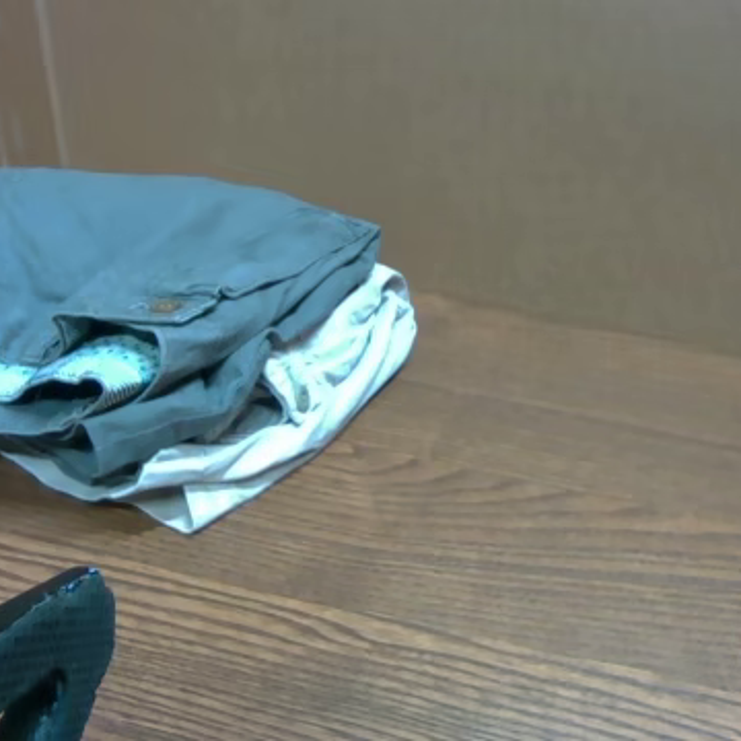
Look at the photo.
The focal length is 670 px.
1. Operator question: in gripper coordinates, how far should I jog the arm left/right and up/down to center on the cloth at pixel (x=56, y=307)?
Left 7.7 in / down 1.9 in
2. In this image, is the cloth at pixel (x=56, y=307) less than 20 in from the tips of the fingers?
Yes
